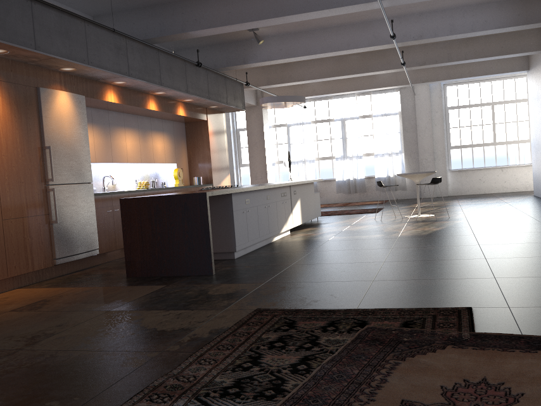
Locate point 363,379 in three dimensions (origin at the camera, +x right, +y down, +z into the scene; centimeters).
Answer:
(46, 88, 279)

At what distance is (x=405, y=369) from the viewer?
9.36ft

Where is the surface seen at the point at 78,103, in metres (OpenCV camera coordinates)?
(-2.67, -1.39, 7.85)

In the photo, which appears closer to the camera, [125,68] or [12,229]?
[12,229]

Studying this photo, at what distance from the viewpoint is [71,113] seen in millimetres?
7666

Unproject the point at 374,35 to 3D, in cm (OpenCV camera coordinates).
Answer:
(201, -325, 1090)

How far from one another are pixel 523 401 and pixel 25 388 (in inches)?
101

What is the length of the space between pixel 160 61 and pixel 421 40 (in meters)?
4.96

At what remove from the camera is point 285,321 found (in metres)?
4.09

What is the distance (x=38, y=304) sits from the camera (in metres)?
5.53

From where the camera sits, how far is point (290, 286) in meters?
5.44

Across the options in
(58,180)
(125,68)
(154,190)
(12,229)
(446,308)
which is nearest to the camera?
(446,308)

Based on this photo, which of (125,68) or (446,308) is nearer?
(446,308)

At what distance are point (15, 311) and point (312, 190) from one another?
25.7 ft

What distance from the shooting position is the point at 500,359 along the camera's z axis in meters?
2.91

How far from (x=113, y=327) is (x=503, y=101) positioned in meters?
17.1

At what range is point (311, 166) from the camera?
65.5 feet

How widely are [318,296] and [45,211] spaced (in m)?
4.04

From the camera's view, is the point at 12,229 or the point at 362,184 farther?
the point at 362,184

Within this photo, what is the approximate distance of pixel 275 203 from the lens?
31.1ft

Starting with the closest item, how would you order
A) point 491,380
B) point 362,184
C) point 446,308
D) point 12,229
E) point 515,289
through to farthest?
point 491,380 < point 446,308 < point 515,289 < point 12,229 < point 362,184

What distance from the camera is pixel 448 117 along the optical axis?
18892mm

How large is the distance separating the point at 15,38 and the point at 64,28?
3.02 ft
